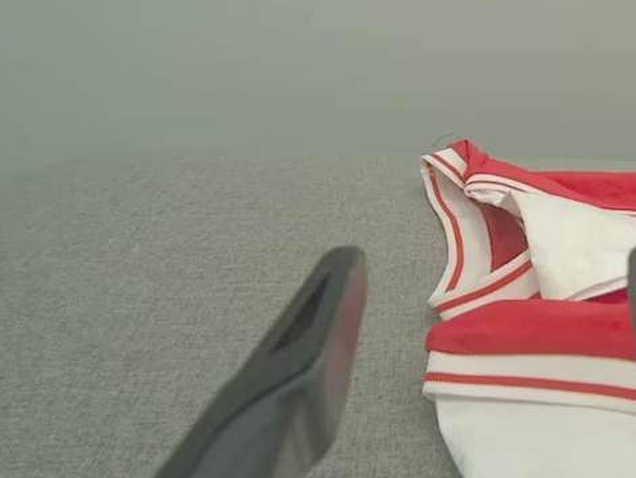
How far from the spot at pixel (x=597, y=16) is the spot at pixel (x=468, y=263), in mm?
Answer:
They're about 482 mm apart.
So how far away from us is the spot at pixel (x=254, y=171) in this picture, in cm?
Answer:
The depth is 44.5 cm.
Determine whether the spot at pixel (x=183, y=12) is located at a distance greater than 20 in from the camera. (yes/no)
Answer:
yes
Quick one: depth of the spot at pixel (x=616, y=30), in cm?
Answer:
Depth: 66.1 cm.
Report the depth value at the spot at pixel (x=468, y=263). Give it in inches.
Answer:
I'd say 12.4 in.
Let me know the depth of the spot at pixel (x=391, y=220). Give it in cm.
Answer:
It's about 37.0 cm away.
